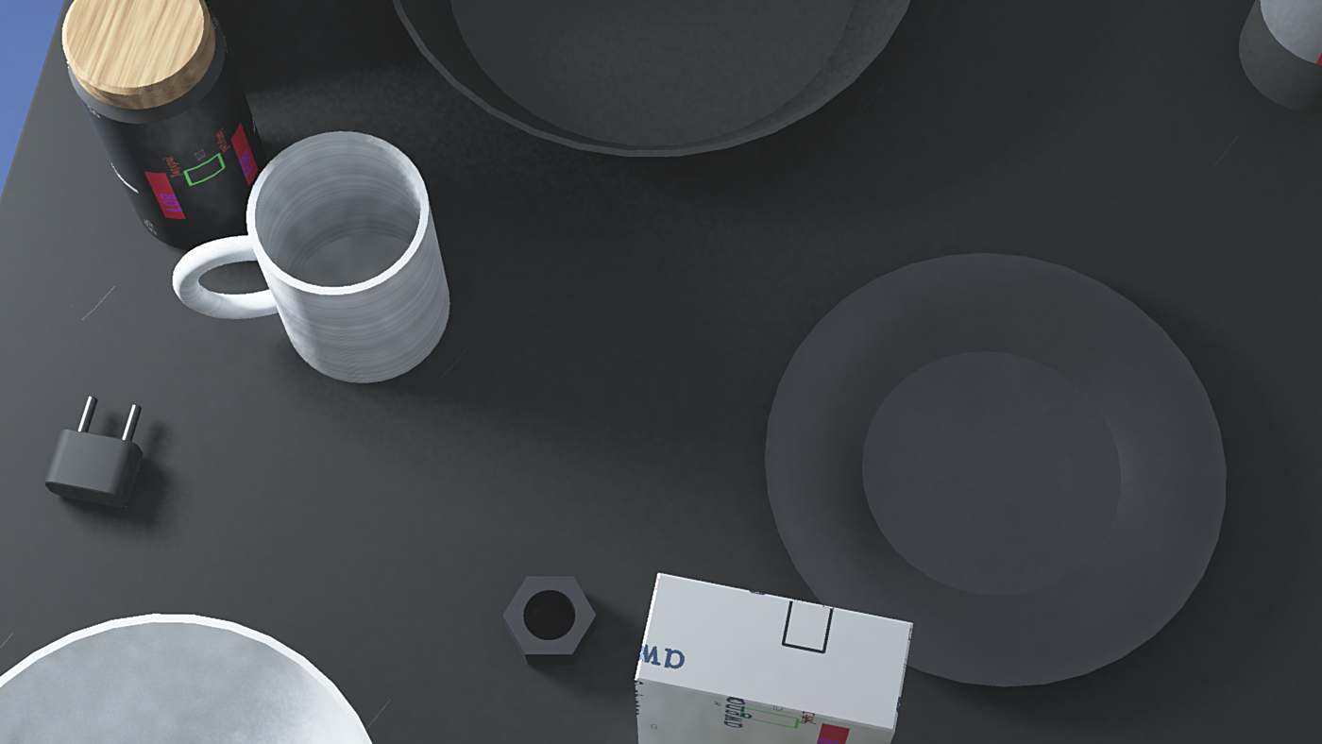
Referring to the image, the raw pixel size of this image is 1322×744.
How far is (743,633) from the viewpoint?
0.721 m

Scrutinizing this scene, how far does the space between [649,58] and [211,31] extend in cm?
22.0

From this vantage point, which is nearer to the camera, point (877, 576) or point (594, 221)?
point (877, 576)

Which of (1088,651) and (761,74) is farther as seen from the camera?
(761,74)

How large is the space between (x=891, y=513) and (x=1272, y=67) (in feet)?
0.861

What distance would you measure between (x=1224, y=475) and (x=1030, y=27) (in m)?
0.228

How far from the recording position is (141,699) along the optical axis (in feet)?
2.874

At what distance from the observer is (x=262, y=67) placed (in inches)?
39.53

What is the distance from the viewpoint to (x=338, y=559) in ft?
3.009

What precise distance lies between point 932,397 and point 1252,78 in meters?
0.213

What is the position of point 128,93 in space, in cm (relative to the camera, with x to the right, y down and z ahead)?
(-19.9, -10.5, 84.2)

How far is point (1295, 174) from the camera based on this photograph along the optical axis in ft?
3.222

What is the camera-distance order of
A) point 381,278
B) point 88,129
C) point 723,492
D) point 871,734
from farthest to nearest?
point 88,129 > point 723,492 > point 381,278 > point 871,734

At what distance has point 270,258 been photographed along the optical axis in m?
0.910

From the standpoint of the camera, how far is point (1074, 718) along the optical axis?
89.1cm

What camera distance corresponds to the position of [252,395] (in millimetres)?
945

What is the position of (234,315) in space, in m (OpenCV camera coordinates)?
(-0.177, -0.023, 0.931)
